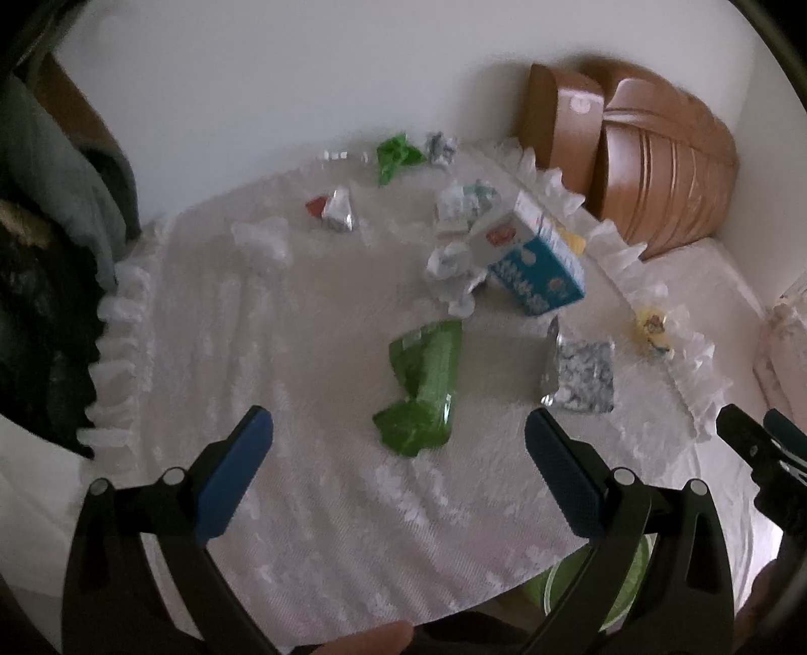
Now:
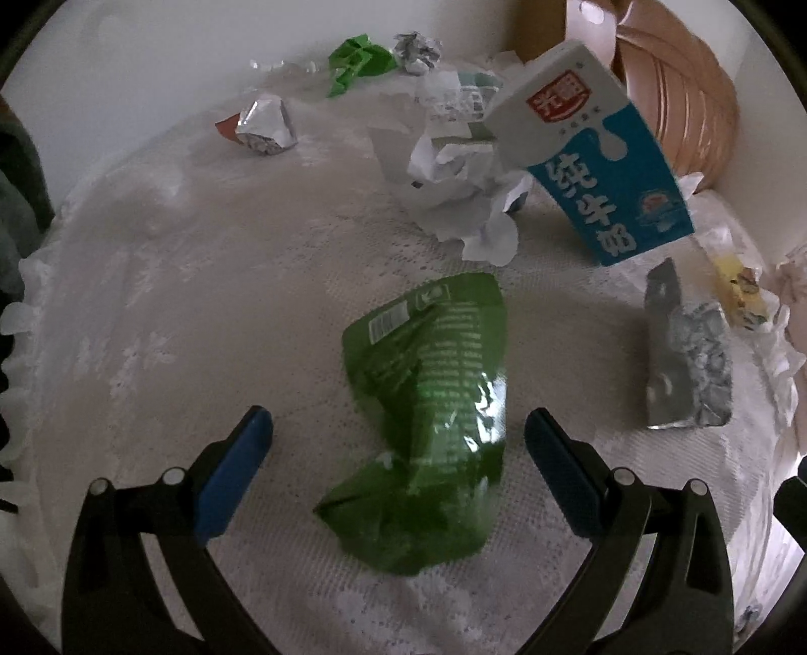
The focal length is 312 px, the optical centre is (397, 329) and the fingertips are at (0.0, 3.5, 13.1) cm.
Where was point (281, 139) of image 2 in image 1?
[349, 224]
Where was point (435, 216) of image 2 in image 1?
[439, 287]
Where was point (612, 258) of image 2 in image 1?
[538, 312]
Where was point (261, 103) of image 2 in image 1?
[337, 195]
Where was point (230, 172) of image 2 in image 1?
[315, 239]
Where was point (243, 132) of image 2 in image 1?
[326, 216]
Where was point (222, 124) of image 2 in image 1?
[310, 205]
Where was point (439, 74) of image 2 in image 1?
[451, 185]
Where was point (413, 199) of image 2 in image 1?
[428, 279]
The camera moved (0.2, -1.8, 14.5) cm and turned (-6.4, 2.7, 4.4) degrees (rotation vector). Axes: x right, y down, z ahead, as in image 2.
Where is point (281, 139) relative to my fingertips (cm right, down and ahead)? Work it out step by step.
In image 1: (349, 224)
Lens distortion: too large to triangulate
Depth ≈ 19.1 cm
Right of the camera ≈ -8.8 cm
Down from the camera ≈ -14.3 cm
From the fingertips = (right, down, depth) − fingertips = (-8.8, -14.3, 19.1) − (0.0, 3.5, 13.1) = (-8.8, -17.8, 6.0) cm
Between the fingers? no
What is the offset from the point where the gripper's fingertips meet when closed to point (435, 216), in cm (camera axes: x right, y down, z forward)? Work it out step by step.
In image 1: (439, 287)
Lens distortion: too large to triangulate
Depth ≈ 14.4 cm
Right of the camera ≈ 1.8 cm
Down from the camera ≈ -5.5 cm
From the fingertips = (right, down, depth) − fingertips = (1.8, -5.5, 14.4) − (0.0, 3.5, 13.1) = (1.8, -9.0, 1.3) cm
Between the fingers? no
